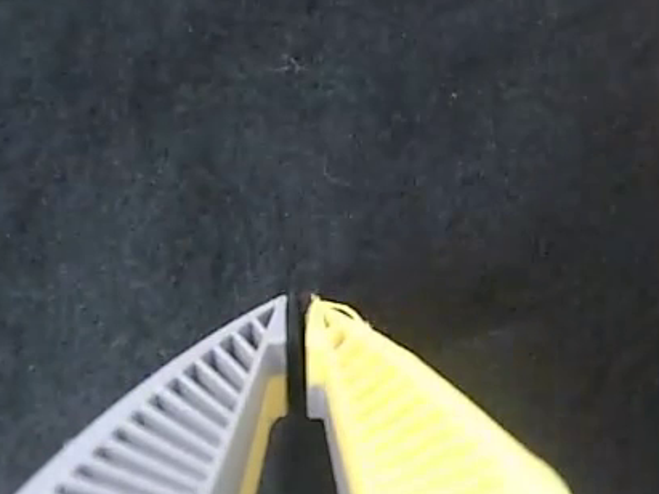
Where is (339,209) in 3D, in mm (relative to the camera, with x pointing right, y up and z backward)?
(2, 7, -133)

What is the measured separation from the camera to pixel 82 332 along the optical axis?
0.136 meters

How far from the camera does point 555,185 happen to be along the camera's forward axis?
5.10 inches

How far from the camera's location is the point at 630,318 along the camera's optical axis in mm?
129

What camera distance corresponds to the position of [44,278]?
0.136m

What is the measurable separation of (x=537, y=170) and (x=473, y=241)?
17mm

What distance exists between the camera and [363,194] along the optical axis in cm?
13.2

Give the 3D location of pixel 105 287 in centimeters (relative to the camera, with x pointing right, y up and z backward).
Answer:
(-4.1, -0.7, -13.5)

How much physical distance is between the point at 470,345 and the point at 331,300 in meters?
0.026

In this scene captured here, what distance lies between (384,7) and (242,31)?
0.087 feet

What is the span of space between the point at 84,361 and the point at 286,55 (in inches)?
2.65

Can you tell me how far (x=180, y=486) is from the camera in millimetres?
88

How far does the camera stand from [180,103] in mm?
135

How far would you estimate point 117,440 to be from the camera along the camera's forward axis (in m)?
0.095

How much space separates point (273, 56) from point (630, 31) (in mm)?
65

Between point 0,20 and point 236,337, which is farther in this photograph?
point 0,20

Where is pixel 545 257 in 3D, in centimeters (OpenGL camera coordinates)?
(3.8, -0.2, -13.0)

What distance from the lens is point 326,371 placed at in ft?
0.356

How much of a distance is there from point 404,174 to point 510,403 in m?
0.045
